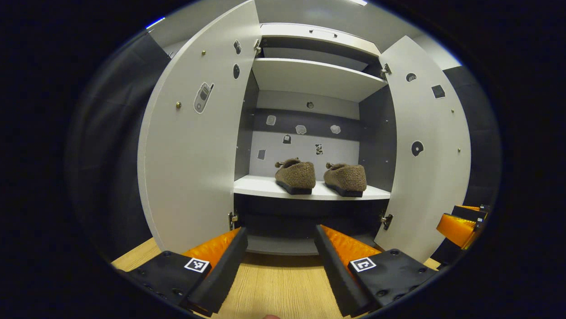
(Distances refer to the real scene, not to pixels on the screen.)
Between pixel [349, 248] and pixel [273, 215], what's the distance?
Roughly 56.9 centimetres.
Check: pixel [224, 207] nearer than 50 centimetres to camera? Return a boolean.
True
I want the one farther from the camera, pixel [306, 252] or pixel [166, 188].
My answer is pixel [306, 252].
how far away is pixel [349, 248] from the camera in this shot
Estimated at 8.6 centimetres.
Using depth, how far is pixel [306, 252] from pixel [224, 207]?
Roughly 28.6 centimetres in a straight line.
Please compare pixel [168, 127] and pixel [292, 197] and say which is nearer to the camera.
Pixel [168, 127], by the look of it.
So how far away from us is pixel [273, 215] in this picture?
It's about 60.9 centimetres away.
